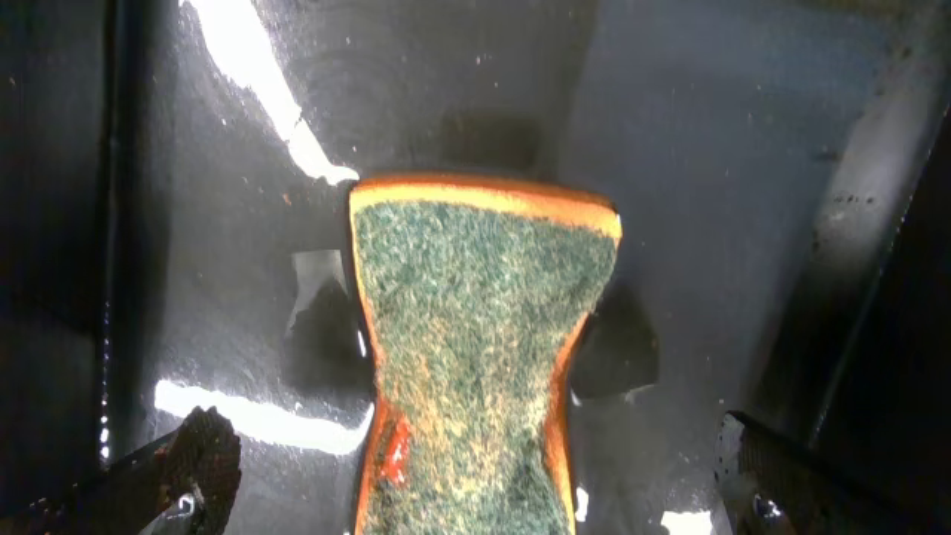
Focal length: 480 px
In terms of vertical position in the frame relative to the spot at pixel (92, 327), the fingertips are further down.
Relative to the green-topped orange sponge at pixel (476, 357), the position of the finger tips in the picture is lower.
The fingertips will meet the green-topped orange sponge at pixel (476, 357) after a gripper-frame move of 0.0 inches right, 0.5 inches up and 0.4 inches forward.
